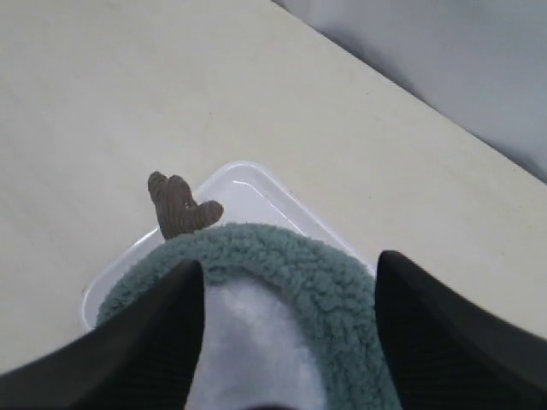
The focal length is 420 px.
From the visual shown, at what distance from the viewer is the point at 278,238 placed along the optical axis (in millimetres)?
167

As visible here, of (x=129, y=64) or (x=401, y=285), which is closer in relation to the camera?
(x=401, y=285)

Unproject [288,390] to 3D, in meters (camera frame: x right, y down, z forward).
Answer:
(0.006, 0.080, 0.167)

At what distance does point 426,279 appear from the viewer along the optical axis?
0.318ft

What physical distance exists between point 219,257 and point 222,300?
0.02 meters

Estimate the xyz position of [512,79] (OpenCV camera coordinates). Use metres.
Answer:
(0.197, -0.090, 0.350)

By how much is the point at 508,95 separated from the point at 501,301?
0.17 meters

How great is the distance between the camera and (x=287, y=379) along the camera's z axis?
0.550 feet

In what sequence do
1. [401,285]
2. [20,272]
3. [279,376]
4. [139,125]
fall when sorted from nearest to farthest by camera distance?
[401,285]
[279,376]
[20,272]
[139,125]

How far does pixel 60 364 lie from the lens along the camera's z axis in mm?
66

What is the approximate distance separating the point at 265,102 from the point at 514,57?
0.709ft

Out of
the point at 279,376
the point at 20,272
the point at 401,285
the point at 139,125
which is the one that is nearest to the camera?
the point at 401,285

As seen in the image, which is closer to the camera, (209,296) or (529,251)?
(209,296)

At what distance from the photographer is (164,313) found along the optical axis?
86mm

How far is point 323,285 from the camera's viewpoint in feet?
0.51

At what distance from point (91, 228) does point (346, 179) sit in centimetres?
23.1

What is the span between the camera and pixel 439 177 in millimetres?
399

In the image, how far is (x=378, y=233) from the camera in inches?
14.80

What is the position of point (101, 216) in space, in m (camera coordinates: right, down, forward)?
(-0.150, 0.025, 0.370)

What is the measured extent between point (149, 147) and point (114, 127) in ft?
0.13

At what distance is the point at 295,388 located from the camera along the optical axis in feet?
0.55

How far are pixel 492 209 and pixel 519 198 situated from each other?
1.15 inches

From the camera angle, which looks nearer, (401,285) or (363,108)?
(401,285)
